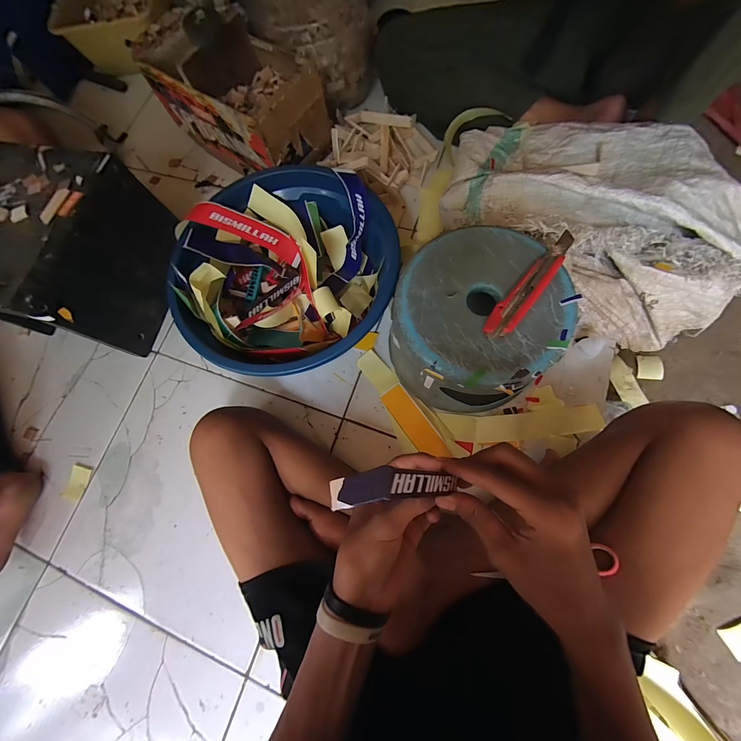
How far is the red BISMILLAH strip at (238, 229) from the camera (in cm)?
55.2
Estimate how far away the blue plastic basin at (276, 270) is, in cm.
52.9
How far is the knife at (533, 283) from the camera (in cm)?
40.4
